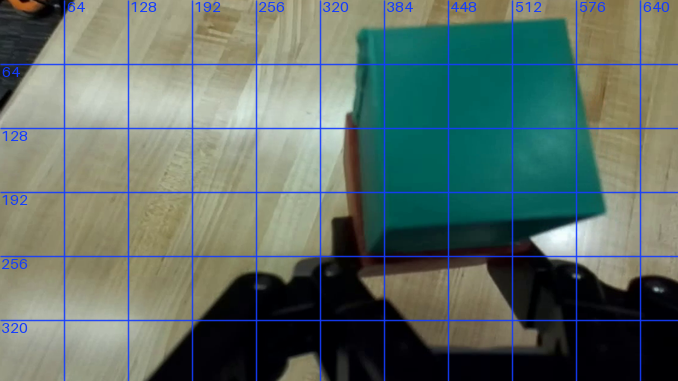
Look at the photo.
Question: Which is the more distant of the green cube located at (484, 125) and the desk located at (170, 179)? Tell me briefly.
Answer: The desk is further away.

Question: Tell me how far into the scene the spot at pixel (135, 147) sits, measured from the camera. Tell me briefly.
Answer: Roughly 29.6 centimetres.

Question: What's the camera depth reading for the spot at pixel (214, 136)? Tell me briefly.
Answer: Roughly 29.7 centimetres.

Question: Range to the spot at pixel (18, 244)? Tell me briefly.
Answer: 27.6 centimetres or so.

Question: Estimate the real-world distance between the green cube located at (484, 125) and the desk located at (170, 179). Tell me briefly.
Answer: Looks like 24.3 centimetres.

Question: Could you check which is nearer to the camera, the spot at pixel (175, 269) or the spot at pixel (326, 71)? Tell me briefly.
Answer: the spot at pixel (175, 269)

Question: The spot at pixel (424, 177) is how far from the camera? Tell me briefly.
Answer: About 8.7 centimetres from the camera.

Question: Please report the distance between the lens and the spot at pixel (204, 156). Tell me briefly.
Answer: The spot at pixel (204, 156) sits about 29.3 centimetres away.

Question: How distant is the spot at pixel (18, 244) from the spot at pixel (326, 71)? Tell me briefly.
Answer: Best guess: 22.5 centimetres.

